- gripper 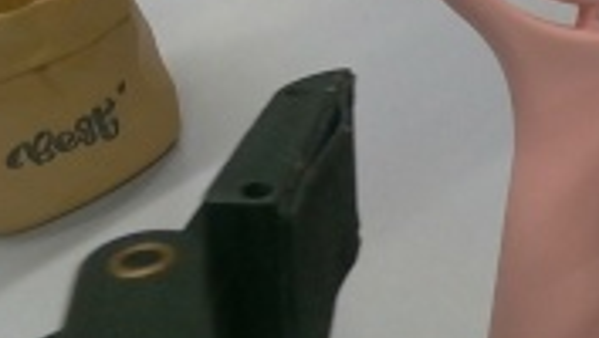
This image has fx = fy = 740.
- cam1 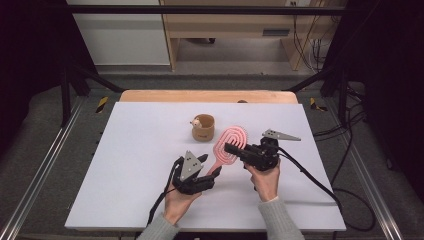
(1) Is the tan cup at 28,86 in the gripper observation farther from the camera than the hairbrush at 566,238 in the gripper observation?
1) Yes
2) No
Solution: 1
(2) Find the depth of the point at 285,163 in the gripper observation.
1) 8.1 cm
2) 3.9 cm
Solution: 1
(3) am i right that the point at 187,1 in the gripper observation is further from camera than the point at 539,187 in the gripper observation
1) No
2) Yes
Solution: 2
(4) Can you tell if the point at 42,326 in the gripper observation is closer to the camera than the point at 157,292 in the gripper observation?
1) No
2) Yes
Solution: 1
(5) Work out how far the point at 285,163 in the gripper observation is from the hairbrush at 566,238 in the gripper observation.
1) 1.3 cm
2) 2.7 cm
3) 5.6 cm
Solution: 3
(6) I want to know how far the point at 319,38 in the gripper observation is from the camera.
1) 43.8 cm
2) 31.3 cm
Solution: 2
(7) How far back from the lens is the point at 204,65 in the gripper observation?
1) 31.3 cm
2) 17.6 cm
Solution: 1
